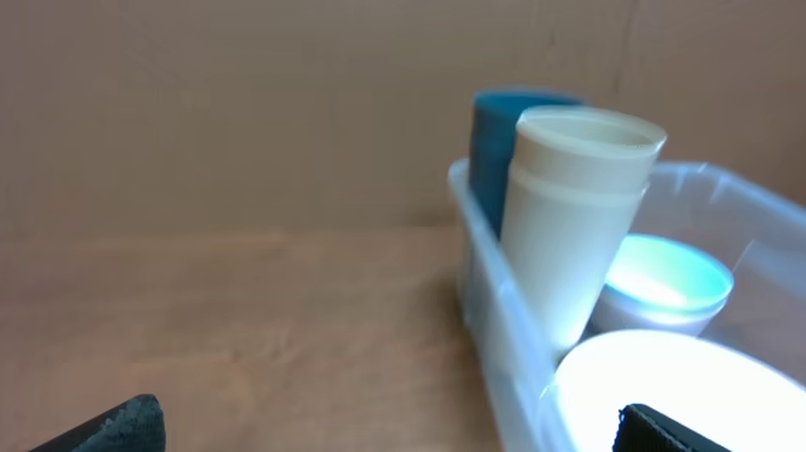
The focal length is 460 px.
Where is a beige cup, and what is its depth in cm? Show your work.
Position in the image: (576, 220)
Endpoints: (506, 202), (617, 246)
Size in pixels = √((617 - 506)² + (246 - 202)²) = 119 px
Physical size ≈ 8.0 cm
Distance = focal length · physical size / size in pixels = 460 · 8.0 / 119 = 30.9 cm
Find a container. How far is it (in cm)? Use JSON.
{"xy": [775, 241], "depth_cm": 38.7}
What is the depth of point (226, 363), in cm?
39.6
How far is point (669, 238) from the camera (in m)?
0.492
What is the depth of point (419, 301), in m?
0.488
